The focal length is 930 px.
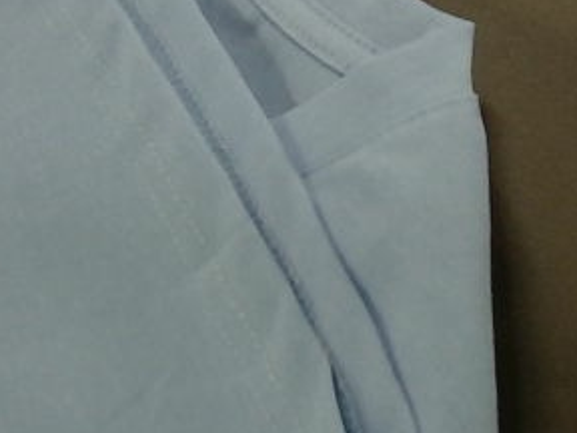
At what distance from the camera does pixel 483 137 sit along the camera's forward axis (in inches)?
8.18

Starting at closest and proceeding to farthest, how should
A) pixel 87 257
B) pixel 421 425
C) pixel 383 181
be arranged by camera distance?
pixel 421 425
pixel 383 181
pixel 87 257

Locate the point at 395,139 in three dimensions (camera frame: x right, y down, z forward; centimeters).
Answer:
(2.5, -1.8, 21.3)

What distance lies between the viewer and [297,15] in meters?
0.227

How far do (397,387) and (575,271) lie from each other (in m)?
0.046

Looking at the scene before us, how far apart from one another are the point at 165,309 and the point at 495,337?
7.9cm

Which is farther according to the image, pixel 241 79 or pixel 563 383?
pixel 241 79

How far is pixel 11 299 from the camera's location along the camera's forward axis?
23.8cm

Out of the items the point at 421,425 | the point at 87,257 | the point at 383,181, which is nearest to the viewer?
the point at 421,425

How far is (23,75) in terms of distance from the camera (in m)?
0.246

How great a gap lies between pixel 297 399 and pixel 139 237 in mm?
57

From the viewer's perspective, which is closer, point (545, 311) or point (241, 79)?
point (545, 311)

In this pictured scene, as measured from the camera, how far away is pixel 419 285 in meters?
0.205

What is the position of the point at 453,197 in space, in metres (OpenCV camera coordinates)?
(0.037, -0.004, 0.206)

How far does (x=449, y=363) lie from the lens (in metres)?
0.197

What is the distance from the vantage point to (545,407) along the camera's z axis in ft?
0.640

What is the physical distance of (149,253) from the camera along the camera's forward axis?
0.749ft

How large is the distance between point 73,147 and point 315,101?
0.064 meters

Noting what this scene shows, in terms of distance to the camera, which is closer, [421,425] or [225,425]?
[421,425]

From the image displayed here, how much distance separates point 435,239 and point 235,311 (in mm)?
50

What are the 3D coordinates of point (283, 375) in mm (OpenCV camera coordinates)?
(-1, 36, 210)

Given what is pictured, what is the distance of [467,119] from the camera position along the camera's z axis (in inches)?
8.23

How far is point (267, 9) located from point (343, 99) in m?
0.032
